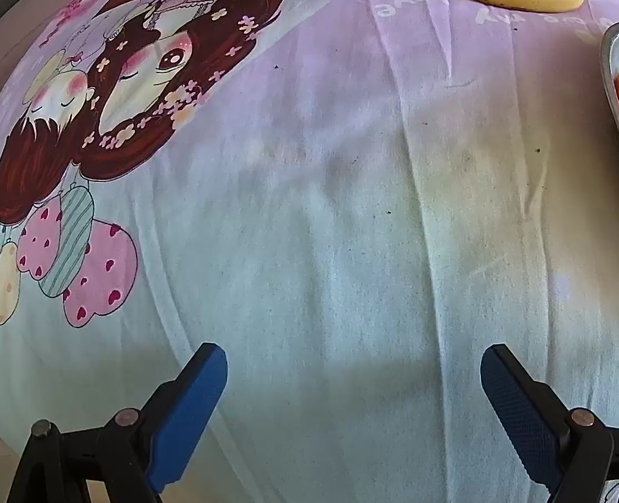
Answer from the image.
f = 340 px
Prompt: camera to the point at (x=186, y=305) distance pls
[cm] A rough figure will do. Return JSON.
Response: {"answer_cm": 15}

Prompt: please estimate depth for the point at (x=129, y=487)
[cm] A rough figure will do. Return JSON.
Response: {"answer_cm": 5}

Prompt: Let me know the depth of the point at (x=176, y=331). [cm] A rough figure will do. Return JSON.
Response: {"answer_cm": 14}

Prompt: Camera-to-point at (x=309, y=109) range, in cm? A rough figure will do. Return JSON.
Response: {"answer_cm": 16}

Prompt: Let me know the depth of the point at (x=303, y=336). [cm] A rough figure will do. Return JSON.
Response: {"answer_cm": 13}

